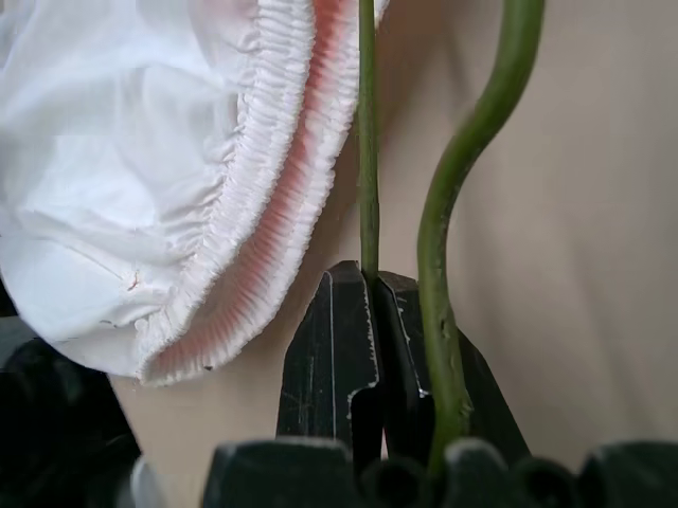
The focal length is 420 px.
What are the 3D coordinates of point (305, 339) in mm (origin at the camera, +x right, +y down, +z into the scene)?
(-5, 14, 66)

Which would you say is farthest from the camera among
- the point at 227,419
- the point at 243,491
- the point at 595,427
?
the point at 227,419

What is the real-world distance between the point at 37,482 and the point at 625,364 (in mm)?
412

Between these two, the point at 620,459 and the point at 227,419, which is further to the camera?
the point at 227,419

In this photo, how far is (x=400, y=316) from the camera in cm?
6.6

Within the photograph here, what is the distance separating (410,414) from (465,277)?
9.1 cm

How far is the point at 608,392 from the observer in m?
0.122

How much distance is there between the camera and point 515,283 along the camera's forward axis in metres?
0.136

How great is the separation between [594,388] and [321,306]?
10.1 cm

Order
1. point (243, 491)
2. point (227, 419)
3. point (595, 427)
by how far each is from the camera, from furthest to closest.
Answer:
1. point (227, 419)
2. point (595, 427)
3. point (243, 491)

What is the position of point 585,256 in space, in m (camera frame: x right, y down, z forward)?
(0.077, 0.001, 0.127)

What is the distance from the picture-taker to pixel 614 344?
0.122 m

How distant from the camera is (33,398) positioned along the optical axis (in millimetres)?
334

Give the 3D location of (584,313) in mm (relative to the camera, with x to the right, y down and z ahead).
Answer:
(76, 19, 126)

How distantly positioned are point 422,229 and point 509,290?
0.292 feet

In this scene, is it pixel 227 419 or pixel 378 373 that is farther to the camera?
pixel 227 419

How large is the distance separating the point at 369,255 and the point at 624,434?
0.099 meters

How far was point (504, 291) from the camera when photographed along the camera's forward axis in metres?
0.137

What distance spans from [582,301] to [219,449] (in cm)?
11.7

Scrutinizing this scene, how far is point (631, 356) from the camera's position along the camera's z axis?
0.393 ft

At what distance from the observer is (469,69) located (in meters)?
0.135

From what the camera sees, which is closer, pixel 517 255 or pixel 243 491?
pixel 243 491

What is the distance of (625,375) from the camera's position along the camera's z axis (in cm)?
12.0
